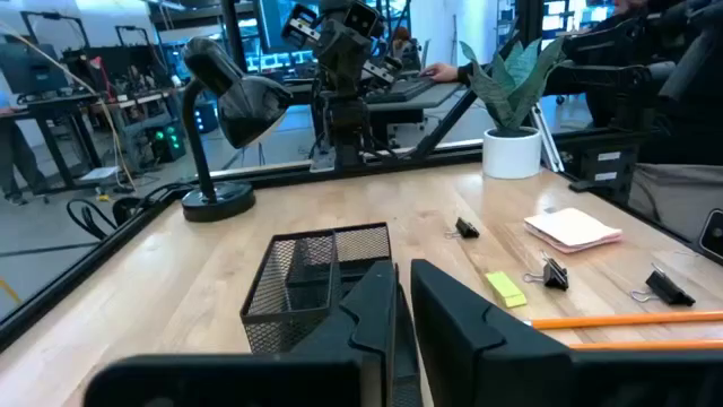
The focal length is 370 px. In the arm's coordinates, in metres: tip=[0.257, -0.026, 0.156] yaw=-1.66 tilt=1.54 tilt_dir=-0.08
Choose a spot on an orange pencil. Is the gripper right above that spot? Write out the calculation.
Orange pencil: pixel (696, 315)
Spot straight below the gripper: below the image
Gap right in the image ≈ 0.251 m
Gap up in the image ≈ 0.155 m
Image right, in the arm's axes = (cos(yaw), sin(yaw)) = (cos(-1.66), sin(-1.66)) = (-0.089, -0.996)
Image up, in the arm's axes = (-sin(yaw), cos(yaw)) = (0.996, -0.089)
Move = gap right × image right + gap up × image up = 0.251 × (-0.089, -0.996) + 0.155 × (0.996, -0.089) = (0.132, -0.264) m
Target = tip + move = (0.257, -0.026) + (0.132, -0.264) = (0.389, -0.290) m
Length of the move = √(0.132² + (-0.264)²) = 0.295 m
Lined up (within 0.02 m)? 0.295 ≥ 0.02, so no
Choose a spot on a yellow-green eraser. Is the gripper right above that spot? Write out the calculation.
Yellow-green eraser: pixel (508, 293)
Spot straight below the gripper: below the image
Gap right in the image ≈ 0.113 m
Gap up in the image ≈ 0.205 m
Image right, in the arm's axes = (cos(yaw), sin(yaw)) = (cos(-1.66), sin(-1.66)) = (-0.089, -0.996)
Image up, in the arm's axes = (-sin(yaw), cos(yaw)) = (0.996, -0.089)
Move = gap right × image right + gap up × image up = 0.113 × (-0.089, -0.996) + 0.205 × (0.996, -0.089) = (0.194, -0.131) m
Target = tip + move = (0.257, -0.026) + (0.194, -0.131) = (0.451, -0.157) m
Length of the move = √(0.194² + (-0.131)²) = 0.234 m
Lined up (within 0.02 m)? 0.234 ≥ 0.02, so no
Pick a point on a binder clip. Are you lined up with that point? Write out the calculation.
Binder clip: pixel (669, 293)
Spot straight below the gripper: below the image
Gap right in the image ≈ 0.246 m
Gap up in the image ≈ 0.179 m
Image right, in the arm's axes = (cos(yaw), sin(yaw)) = (cos(-1.66), sin(-1.66)) = (-0.089, -0.996)
Image up, in the arm's axes = (-sin(yaw), cos(yaw)) = (0.996, -0.089)
Move = gap right × image right + gap up × image up = 0.246 × (-0.089, -0.996) + 0.179 × (0.996, -0.089) = (0.156, -0.261) m
Target = tip + move = (0.257, -0.026) + (0.156, -0.261) = (0.413, -0.287) m
Length of the move = √(0.156² + (-0.261)²) = 0.304 m
Lined up (within 0.02 m)? 0.304 ≥ 0.02, so no
